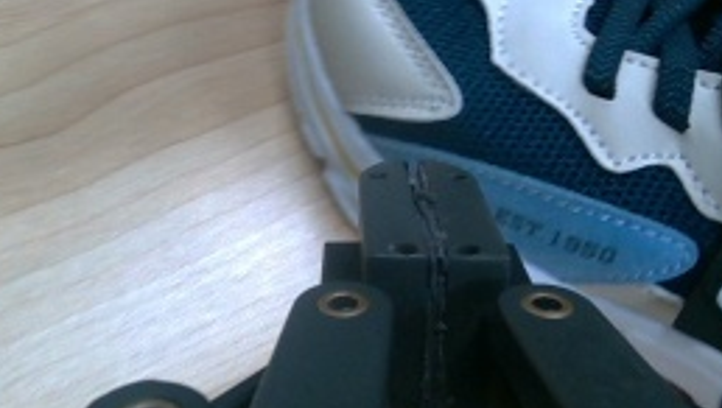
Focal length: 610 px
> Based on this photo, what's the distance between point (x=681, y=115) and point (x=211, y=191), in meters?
Around 0.103 m, point to point.
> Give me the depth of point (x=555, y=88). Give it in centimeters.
I'd say 12.1 cm.
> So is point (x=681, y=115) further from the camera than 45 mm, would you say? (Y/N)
Y
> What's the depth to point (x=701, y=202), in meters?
Its depth is about 0.112 m.
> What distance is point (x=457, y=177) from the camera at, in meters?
Somewhere near 0.103 m.
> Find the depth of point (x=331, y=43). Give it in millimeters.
I'd say 136 mm.
